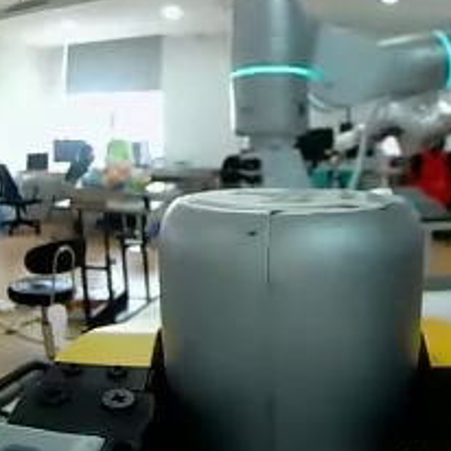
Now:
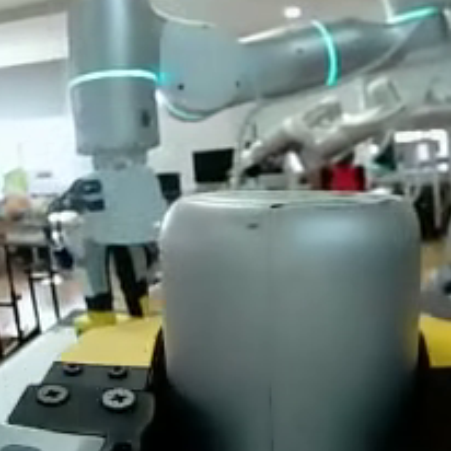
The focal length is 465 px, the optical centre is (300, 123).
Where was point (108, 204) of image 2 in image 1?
[260, 178]
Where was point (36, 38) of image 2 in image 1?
[135, 14]
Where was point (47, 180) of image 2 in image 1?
[142, 151]
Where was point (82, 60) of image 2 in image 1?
[244, 55]
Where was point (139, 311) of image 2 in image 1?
hidden
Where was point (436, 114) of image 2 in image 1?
out of view
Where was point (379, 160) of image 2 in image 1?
out of view
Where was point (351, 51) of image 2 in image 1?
out of view
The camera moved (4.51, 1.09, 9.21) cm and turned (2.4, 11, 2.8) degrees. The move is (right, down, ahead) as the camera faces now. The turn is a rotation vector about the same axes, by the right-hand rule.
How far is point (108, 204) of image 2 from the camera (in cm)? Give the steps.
Same point in image 1: (260, 178)
Lens distortion: too large to triangulate
Depth ≈ 43.0 cm
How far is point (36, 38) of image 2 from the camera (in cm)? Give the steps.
Same point in image 1: (135, 14)
Lens distortion: too large to triangulate
Depth ≈ 426.4 cm
